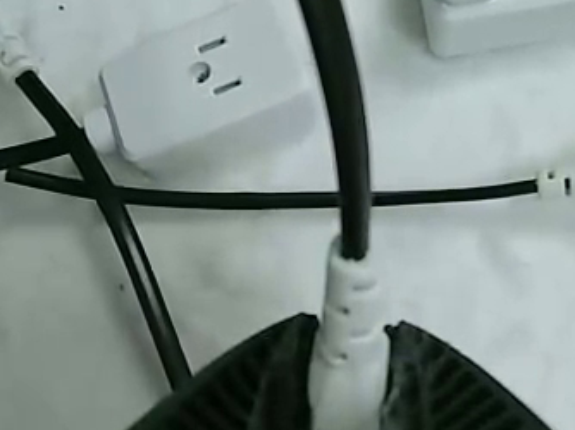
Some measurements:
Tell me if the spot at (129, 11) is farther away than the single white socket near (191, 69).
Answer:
Yes.
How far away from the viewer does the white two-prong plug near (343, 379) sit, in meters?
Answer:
About 0.118 meters.
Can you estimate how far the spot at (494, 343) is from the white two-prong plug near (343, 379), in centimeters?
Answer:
About 7.0 centimeters.
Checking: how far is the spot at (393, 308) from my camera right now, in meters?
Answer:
About 0.182 meters.
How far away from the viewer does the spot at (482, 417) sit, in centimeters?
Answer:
About 10.5 centimeters.
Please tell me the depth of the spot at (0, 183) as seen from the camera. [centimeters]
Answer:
About 20.8 centimeters.
